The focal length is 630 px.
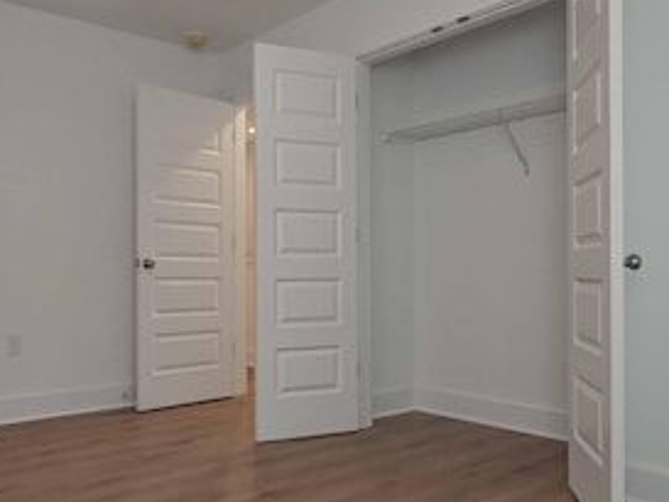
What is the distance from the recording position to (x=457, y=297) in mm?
4016

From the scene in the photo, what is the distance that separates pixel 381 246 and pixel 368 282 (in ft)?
1.05

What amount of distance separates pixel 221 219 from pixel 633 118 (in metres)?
2.64

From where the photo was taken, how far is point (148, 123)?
4.02 meters

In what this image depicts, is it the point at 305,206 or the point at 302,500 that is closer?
the point at 302,500

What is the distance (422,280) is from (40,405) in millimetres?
2541

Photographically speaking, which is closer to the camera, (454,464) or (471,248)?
(454,464)

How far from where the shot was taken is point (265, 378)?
326 cm

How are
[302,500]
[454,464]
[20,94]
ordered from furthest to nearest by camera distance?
[20,94], [454,464], [302,500]

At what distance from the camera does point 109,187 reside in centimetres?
402

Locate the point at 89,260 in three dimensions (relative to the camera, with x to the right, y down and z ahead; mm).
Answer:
(-1632, 65, 3912)

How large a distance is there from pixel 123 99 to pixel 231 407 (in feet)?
7.28

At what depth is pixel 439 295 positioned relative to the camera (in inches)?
161

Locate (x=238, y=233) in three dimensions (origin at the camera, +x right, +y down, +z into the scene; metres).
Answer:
(-0.73, -0.12, 4.50)

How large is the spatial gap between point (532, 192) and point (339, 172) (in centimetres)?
108

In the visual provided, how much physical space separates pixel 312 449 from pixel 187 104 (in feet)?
8.08

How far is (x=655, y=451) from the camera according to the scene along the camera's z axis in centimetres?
258

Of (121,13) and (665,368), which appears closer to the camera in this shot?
(665,368)

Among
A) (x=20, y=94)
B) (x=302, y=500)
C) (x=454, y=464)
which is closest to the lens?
(x=302, y=500)

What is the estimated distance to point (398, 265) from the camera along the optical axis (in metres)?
4.12

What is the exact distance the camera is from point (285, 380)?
10.9 ft

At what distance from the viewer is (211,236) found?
4.34m

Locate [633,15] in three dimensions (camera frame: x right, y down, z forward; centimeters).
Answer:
(112, -91, 264)
